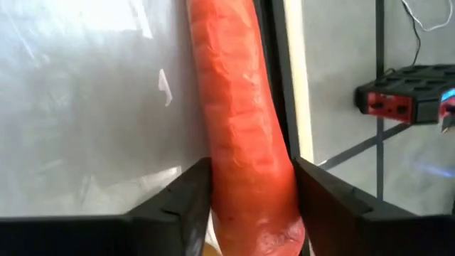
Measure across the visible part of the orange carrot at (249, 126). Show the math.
Real size ≈ 3.0 cm
Edges: (208, 134), (278, 121)
Size in pixels = √((278 - 208)² + (134 - 121)²) = 71 px
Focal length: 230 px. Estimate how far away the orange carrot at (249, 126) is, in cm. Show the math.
Depth = focal length · real size / size in pixels = 230 · 3.0 / 71 = 9.7 cm
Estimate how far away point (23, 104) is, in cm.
9.5
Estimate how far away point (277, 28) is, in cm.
12.9
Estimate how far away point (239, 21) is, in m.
0.098
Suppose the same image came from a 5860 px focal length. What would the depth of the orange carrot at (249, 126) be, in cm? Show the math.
Depth = focal length · real size / size in pixels = 5860 · 3.0 / 71 = 247.6 cm
